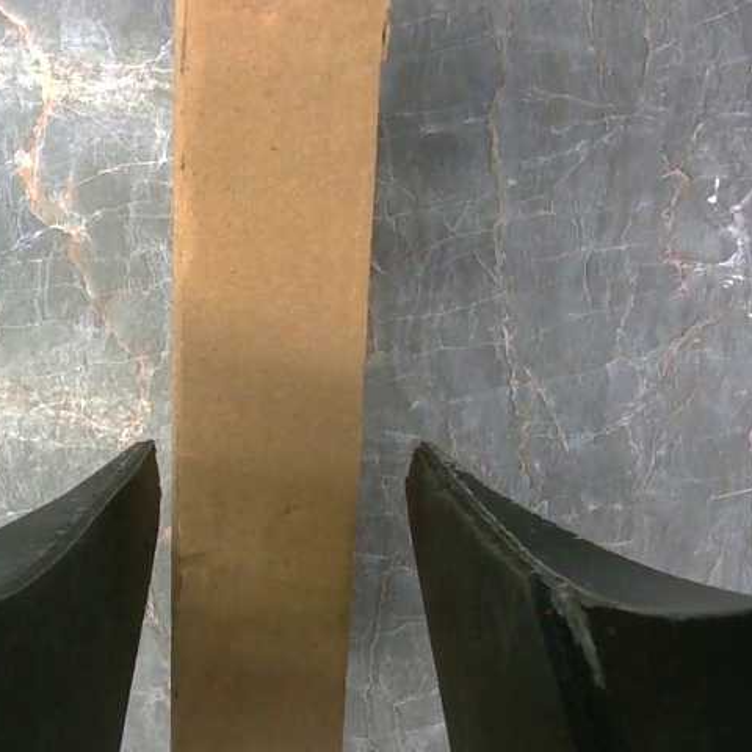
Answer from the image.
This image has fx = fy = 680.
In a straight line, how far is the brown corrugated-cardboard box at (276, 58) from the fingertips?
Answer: 3.2 inches.
